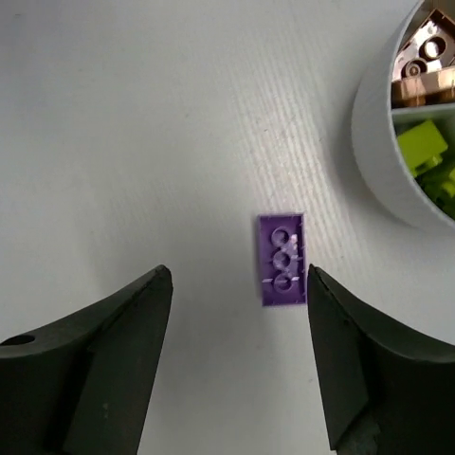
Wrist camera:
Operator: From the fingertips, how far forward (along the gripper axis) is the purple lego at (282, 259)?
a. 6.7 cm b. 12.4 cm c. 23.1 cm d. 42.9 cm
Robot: a. 6.7 cm
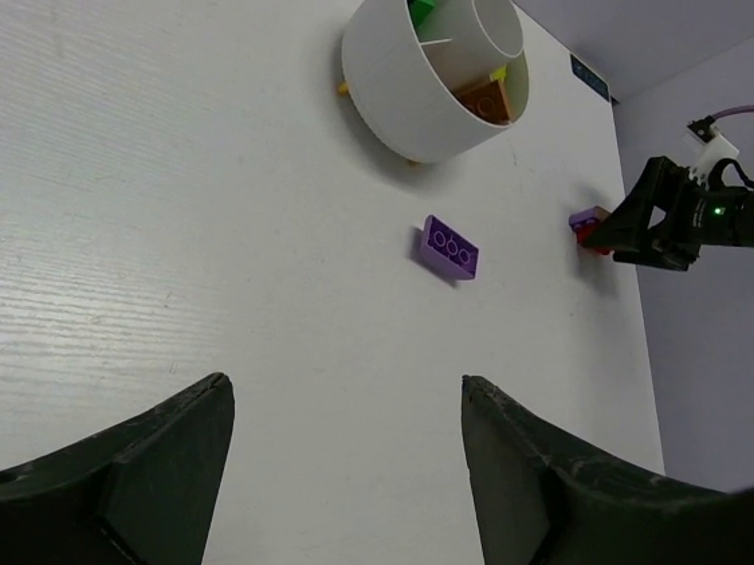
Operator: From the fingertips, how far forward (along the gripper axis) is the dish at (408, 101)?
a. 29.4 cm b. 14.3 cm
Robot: a. 29.4 cm
